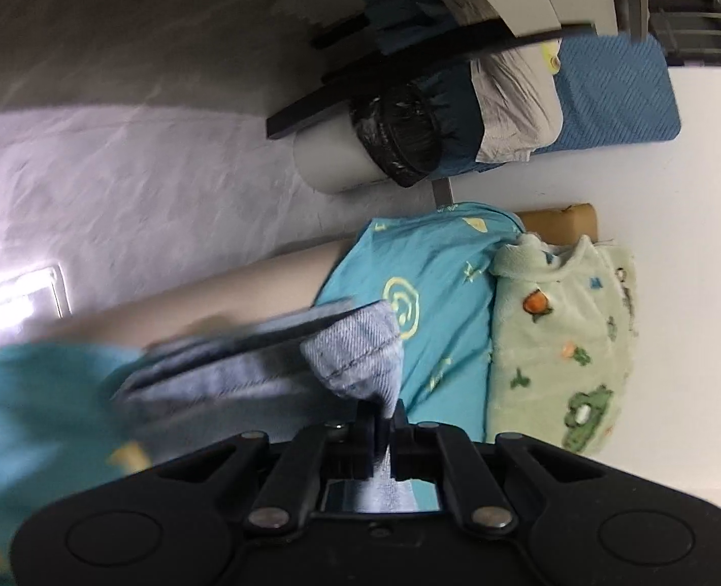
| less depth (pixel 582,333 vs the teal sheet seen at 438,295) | the teal sheet seen at 438,295 |
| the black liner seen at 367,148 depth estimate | 70.4 cm |
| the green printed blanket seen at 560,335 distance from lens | 63.3 cm |
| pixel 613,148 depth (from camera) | 89.9 cm |
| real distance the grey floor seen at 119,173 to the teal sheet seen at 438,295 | 56.6 cm |
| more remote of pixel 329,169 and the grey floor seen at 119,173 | pixel 329,169 |
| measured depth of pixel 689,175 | 76.3 cm |
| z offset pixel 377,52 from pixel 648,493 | 74.0 cm |
